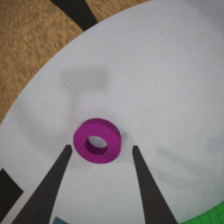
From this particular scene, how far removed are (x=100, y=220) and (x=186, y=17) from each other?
23.78 inches

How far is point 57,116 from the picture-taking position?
0.160 m

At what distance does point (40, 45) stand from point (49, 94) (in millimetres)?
1352

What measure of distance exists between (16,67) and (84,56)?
172.5 centimetres

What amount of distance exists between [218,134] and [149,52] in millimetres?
193

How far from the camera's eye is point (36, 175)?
0.231 meters

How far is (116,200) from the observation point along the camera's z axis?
0.706ft

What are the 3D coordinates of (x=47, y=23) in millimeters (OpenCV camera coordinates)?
(-765, -1063, 874)

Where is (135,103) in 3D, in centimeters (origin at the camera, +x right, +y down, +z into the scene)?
(3.0, -1.1, 14.0)

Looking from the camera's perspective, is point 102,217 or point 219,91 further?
point 102,217

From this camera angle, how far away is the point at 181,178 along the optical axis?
17.5cm

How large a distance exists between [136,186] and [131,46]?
244 mm

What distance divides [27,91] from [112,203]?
12.69 inches

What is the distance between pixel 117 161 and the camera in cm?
17.3

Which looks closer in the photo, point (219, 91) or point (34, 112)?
point (219, 91)

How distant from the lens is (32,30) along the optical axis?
908mm

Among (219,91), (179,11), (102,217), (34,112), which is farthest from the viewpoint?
(102,217)

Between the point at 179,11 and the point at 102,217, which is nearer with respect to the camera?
the point at 179,11

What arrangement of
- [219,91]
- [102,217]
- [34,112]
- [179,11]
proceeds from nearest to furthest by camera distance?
[179,11] → [219,91] → [34,112] → [102,217]

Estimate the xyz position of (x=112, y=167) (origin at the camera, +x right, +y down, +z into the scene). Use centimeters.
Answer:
(0.1, 9.7, 17.8)

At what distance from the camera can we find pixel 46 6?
789mm

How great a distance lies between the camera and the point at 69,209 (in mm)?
279

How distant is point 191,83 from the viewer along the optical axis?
0.122m
